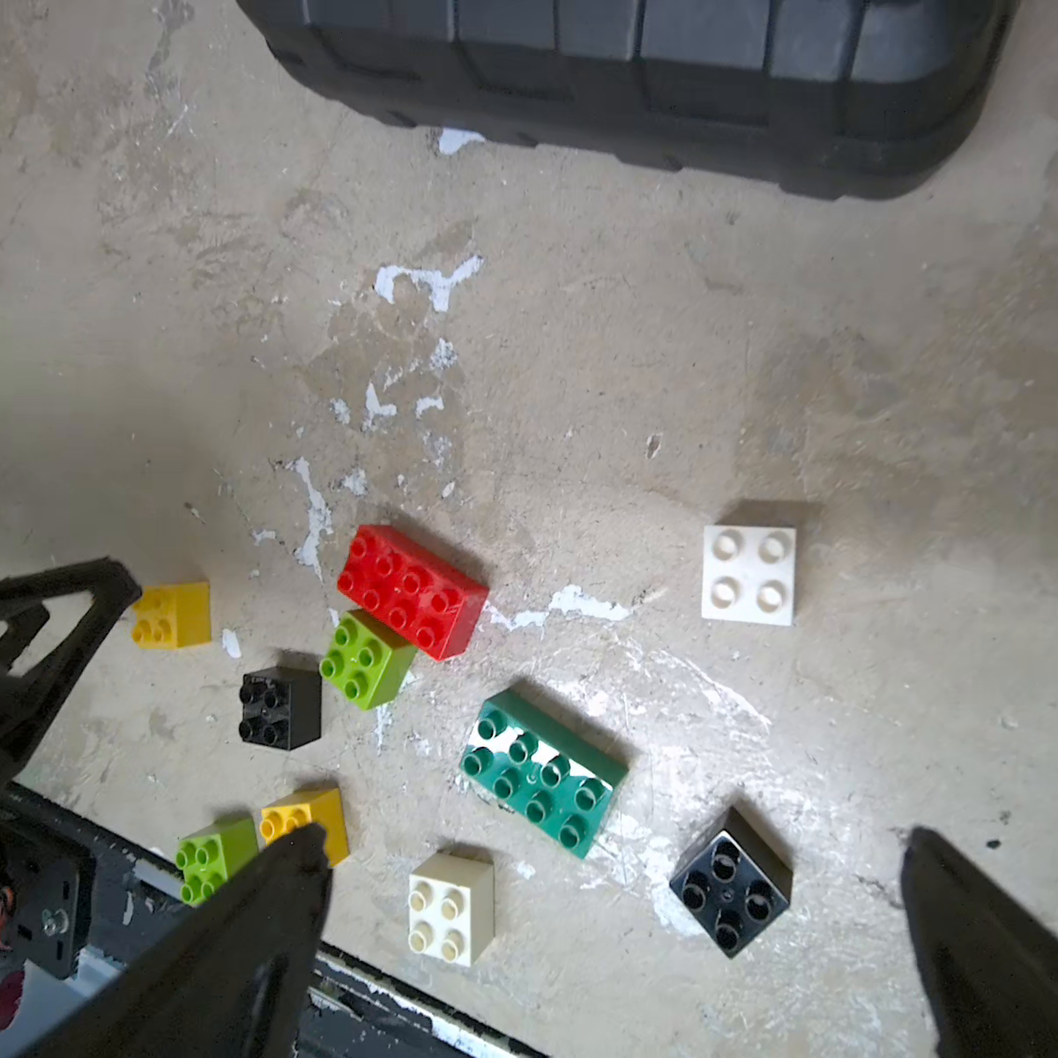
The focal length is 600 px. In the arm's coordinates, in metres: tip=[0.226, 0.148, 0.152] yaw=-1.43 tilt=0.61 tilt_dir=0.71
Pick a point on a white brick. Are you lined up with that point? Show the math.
White brick: at (750, 574)
Spot straight below the gripper: (737, 682)
Offset right in the picture ≈ 0.008 m
Offset up in the picture ≈ 0.039 m
Picture right, in the arm's axes = (cos(yaw), sin(yaw)) = (cos(-1.43), sin(-1.43)) = (0.140, -0.990)
Picture up, in the arm's axes = (-sin(yaw), cos(yaw)) = (0.990, 0.140)
Move = offset right × picture right + offset up × picture up = 0.008 × (0.140, -0.990) + 0.039 × (0.990, 0.140) = (0.040, -0.002) m
New position = tip + move = (0.226, 0.148) + (0.040, -0.002) = (0.266, 0.146) m
Length of the move = √(0.040² + (-0.002)²) = 0.040 m
Lined up (within 0.02 m)? 0.040 ≥ 0.02, so no
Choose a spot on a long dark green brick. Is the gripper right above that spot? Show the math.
Long dark green brick: at (542, 772)
Spot straight below the gripper: (737, 682)
Offset right in the picture ≈ -0.073 m
Offset up in the picture ≈ -0.034 m
Picture right, in the arm's axes = (cos(yaw), sin(yaw)) = (cos(-1.43), sin(-1.43)) = (0.140, -0.990)
Picture up, in the arm's axes = (-sin(yaw), cos(yaw)) = (0.990, 0.140)
Move = offset right × picture right + offset up × picture up = -0.073 × (0.140, -0.990) + (-0.034) × (0.990, 0.140) = (-0.044, 0.068) m
New position = tip + move = (0.226, 0.148) + (-0.044, 0.068) = (0.182, 0.216) m
Length of the move = √((-0.044)² + 0.068²) = 0.081 m
Lined up (within 0.02 m)? 0.081 ≥ 0.02, so no
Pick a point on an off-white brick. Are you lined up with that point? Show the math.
Off-white brick: at (450, 906)
Spot straight below the gripper: (737, 682)
Offset right in the picture ≈ -0.117 m
Offset up in the picture ≈ -0.093 m
Picture right, in the arm's axes = (cos(yaw), sin(yaw)) = (cos(-1.43), sin(-1.43)) = (0.140, -0.990)
Picture up, in the arm's axes = (-sin(yaw), cos(yaw)) = (0.990, 0.140)
Move = offset right × picture right + offset up × picture up = -0.117 × (0.140, -0.990) + (-0.093) × (0.990, 0.140) = (-0.108, 0.103) m
New position = tip + move = (0.226, 0.148) + (-0.108, 0.103) = (0.118, 0.251) m
Length of the move = √((-0.108)² + 0.103²) = 0.149 m
Lined up (within 0.02 m)? 0.149 ≥ 0.02, so no
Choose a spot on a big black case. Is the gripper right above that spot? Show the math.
Big black case: at (629, 83)
Spot straight below the gripper: (737, 682)
Offset right in the picture ≈ -0.022 m
Offset up in the picture ≈ 0.182 m
Picture right, in the arm's axes = (cos(yaw), sin(yaw)) = (cos(-1.43), sin(-1.43)) = (0.140, -0.990)
Picture up, in the arm's axes = (-sin(yaw), cos(yaw)) = (0.990, 0.140)
Move = offset right × picture right + offset up × picture up = -0.022 × (0.140, -0.990) + 0.182 × (0.990, 0.140) = (0.177, 0.047) m
New position = tip + move = (0.226, 0.148) + (0.177, 0.047) = (0.403, 0.195) m
Length of the move = √(0.177² + 0.047²) = 0.183 m
Lined up (within 0.02 m)? 0.183 ≥ 0.02, so no
